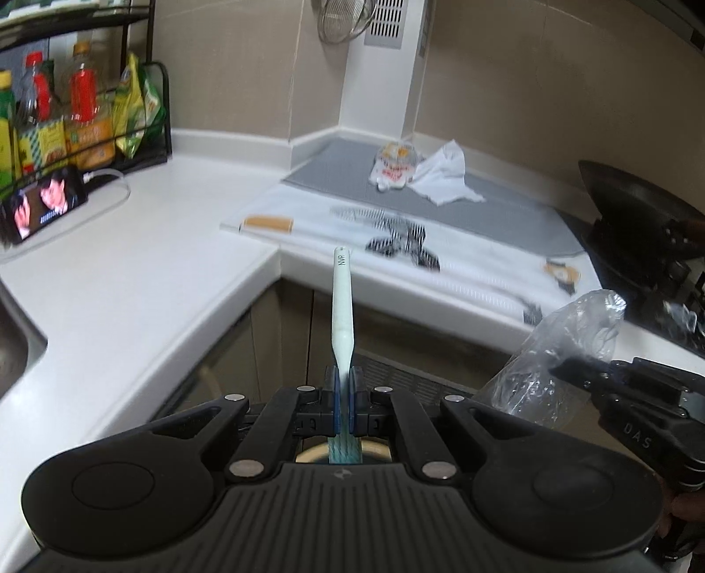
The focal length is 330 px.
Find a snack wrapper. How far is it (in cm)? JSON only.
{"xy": [392, 165], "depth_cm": 57.9}
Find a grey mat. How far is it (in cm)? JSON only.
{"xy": [507, 207], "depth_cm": 57.3}
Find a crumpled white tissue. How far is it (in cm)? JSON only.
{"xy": [445, 176], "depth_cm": 58.5}
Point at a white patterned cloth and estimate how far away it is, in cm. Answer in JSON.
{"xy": [463, 265], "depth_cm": 34.6}
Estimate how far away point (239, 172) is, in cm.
54.1
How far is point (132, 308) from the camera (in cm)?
25.5
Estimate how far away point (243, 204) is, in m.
0.434
